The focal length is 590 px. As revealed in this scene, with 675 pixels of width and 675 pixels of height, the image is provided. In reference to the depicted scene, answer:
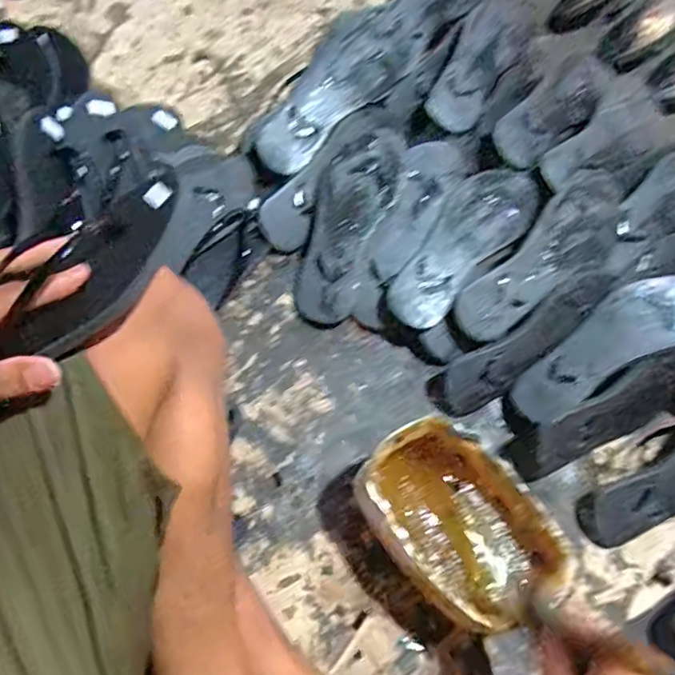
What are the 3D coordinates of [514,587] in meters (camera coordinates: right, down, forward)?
(0.162, 0.228, 0.542)

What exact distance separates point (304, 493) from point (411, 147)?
419 millimetres

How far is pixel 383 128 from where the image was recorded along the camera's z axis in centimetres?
71.1

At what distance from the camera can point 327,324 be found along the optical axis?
2.227 feet

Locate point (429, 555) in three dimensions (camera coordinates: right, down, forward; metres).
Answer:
(0.089, 0.211, 0.575)

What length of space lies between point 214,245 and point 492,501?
402mm

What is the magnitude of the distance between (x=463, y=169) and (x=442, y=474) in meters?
0.359

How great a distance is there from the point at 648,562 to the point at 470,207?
1.390ft

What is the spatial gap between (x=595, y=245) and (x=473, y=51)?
0.998 ft

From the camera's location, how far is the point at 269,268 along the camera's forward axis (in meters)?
0.690

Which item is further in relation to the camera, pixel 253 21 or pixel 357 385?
pixel 253 21

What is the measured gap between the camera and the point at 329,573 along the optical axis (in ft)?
1.940

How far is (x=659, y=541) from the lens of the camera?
24.39 inches

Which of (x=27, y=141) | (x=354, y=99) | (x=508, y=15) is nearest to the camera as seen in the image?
(x=27, y=141)

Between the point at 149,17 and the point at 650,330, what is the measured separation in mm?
758

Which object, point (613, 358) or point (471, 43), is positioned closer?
point (613, 358)

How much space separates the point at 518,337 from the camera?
0.649 meters

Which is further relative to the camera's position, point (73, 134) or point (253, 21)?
point (253, 21)

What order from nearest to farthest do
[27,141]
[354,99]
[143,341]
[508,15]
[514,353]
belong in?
[143,341]
[27,141]
[514,353]
[354,99]
[508,15]

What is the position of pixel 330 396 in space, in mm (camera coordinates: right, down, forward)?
(-8, 65, 656)

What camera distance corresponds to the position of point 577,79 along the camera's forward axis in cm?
77.5

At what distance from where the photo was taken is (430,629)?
575mm

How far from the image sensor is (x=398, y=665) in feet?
1.851
